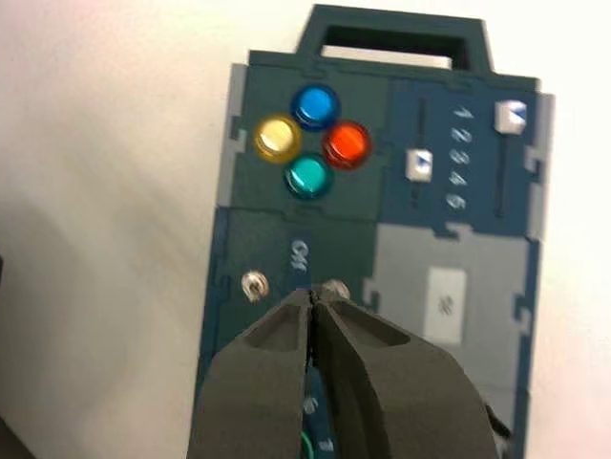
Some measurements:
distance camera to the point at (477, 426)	0.072 metres.
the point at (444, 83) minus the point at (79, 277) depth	-0.074 metres.
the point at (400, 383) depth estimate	0.075 metres.
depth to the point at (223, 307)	0.267 metres.
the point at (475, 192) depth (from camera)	0.274 metres.
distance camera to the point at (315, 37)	0.277 metres.
